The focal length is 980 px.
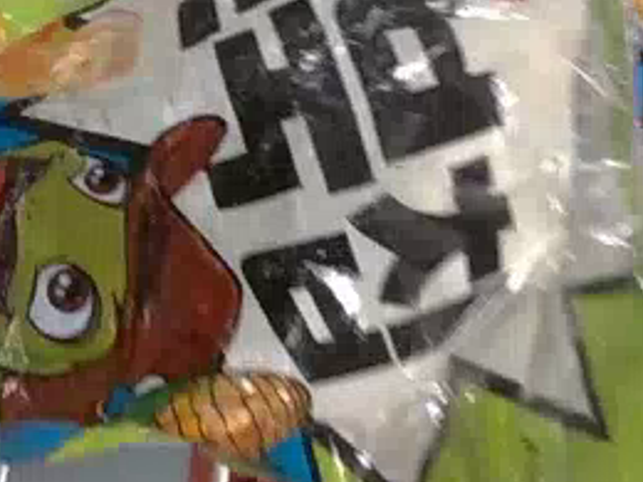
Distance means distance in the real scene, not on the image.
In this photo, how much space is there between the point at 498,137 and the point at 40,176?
8.7cm

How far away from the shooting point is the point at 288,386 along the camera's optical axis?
0.580ft

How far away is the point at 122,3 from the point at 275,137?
2.45 inches

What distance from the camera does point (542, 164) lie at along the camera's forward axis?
0.182m

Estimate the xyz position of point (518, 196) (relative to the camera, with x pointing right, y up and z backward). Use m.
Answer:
(0.037, 0.009, -0.181)

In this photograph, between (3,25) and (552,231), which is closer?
(552,231)

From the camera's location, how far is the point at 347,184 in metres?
0.177

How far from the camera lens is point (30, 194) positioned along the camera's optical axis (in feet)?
0.612

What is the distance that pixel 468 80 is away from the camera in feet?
0.600

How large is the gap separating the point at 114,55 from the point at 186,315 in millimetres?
57

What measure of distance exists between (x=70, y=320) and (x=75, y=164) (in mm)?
29

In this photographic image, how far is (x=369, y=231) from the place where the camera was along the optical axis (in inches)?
6.95

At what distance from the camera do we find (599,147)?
18.5 cm

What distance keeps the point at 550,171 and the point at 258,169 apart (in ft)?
0.180

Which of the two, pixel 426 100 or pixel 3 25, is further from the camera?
pixel 3 25

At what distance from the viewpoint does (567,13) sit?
19.0 cm

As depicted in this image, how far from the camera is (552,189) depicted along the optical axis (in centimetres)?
18.3

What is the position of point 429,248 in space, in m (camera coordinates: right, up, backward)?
(0.020, -0.001, -0.178)

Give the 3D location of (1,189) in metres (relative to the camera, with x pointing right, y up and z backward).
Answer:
(-0.061, 0.010, -0.188)

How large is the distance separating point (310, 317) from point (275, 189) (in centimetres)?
2.4
